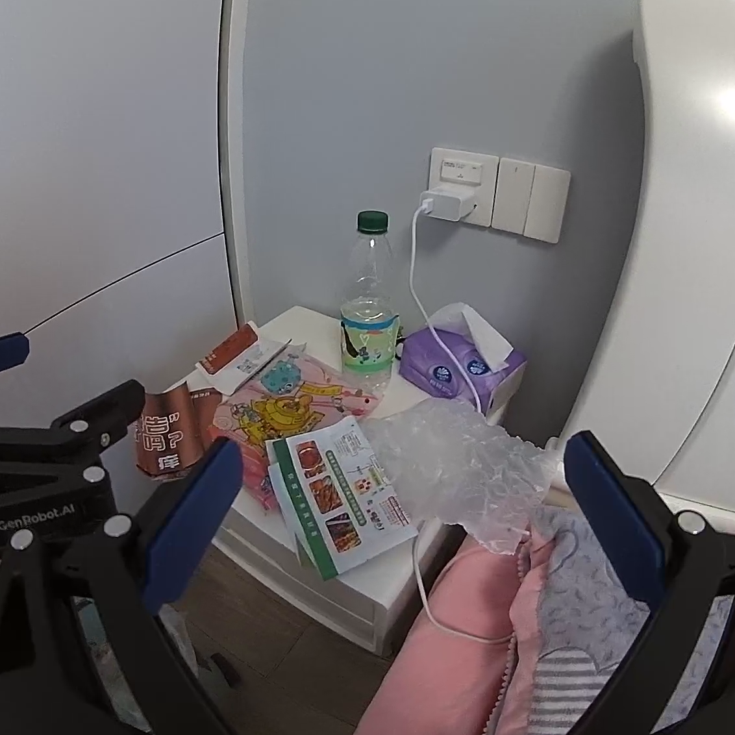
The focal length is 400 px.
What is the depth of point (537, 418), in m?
0.529
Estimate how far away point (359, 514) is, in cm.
32.1
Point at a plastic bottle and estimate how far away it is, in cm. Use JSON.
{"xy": [367, 314], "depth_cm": 41.5}
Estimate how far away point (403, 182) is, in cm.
46.0
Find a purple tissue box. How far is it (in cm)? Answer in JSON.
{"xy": [424, 367], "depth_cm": 46.2}
